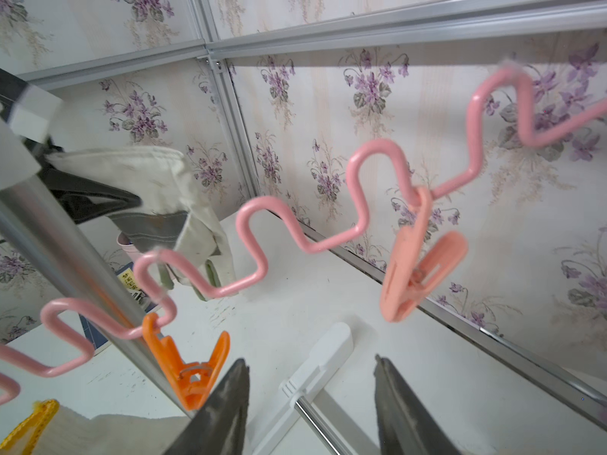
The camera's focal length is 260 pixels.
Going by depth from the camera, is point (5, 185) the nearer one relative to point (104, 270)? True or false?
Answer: true
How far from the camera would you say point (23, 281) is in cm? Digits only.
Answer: 56.7
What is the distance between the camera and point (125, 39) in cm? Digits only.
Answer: 53.0
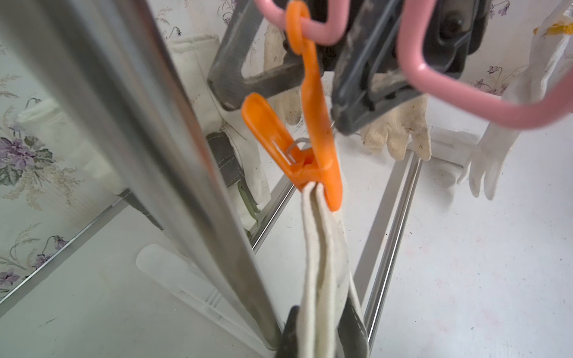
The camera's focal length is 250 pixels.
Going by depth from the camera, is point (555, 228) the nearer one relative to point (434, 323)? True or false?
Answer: false
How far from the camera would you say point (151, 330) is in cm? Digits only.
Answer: 30.8
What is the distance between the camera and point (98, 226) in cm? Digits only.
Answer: 41.1
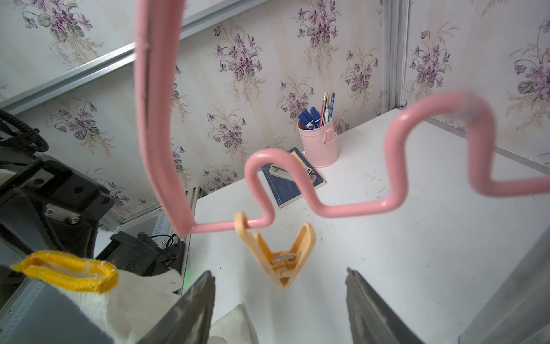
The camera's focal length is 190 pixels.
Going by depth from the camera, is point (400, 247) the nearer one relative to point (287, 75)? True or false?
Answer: true
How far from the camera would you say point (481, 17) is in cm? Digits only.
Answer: 38.4
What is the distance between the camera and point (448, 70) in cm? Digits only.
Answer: 48.0
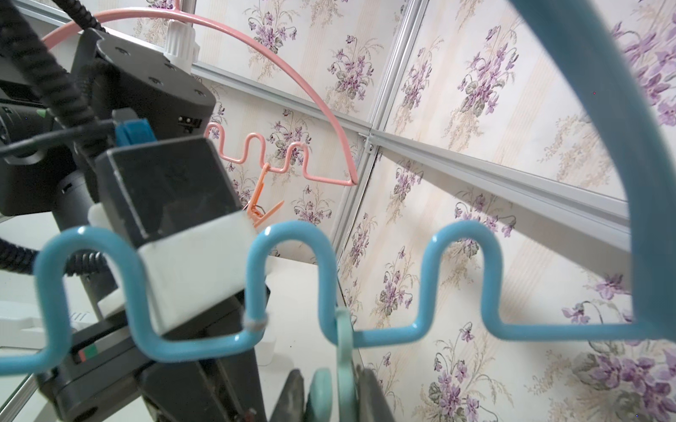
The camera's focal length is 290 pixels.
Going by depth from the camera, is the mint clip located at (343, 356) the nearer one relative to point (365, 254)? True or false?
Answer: true
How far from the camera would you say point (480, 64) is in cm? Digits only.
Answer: 48.1
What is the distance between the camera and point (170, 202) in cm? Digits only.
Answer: 7.4
